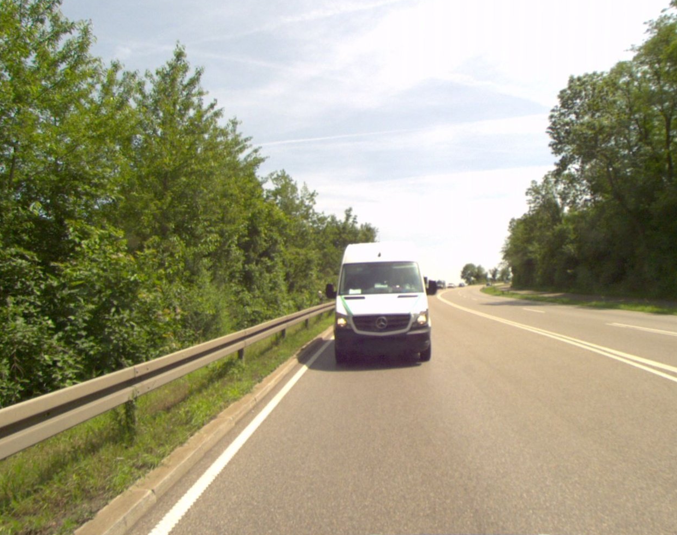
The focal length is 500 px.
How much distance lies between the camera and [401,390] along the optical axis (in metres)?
7.71

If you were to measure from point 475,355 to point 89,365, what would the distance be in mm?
7619

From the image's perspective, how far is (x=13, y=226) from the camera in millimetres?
7649

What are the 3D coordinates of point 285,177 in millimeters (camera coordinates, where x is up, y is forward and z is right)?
(6694, 38187, -3803)

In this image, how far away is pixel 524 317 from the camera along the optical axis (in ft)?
70.3

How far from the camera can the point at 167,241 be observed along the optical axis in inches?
483

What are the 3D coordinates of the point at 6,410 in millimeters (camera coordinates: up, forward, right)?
(-1742, 6258, -3964)

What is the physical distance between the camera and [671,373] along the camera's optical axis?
7982mm

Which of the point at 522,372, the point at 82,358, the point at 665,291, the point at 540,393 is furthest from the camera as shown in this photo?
the point at 665,291

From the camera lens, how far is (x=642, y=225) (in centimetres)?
3842

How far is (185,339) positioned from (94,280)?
3.49 m

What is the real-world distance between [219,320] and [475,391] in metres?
7.48

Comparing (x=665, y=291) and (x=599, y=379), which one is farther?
(x=665, y=291)

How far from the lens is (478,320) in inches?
834

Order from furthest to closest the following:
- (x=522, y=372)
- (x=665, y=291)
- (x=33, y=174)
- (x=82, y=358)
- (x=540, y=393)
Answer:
(x=665, y=291)
(x=33, y=174)
(x=522, y=372)
(x=82, y=358)
(x=540, y=393)

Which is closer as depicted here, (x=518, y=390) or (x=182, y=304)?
(x=518, y=390)

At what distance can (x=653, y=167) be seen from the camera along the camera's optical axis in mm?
38090

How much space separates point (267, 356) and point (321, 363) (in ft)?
4.95

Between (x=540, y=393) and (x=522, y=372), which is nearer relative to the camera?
(x=540, y=393)

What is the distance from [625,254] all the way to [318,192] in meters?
27.6

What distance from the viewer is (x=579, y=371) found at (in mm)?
8673

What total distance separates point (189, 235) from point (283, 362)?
20.7ft

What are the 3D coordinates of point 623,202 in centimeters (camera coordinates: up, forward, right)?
(518, 3827, 2290)
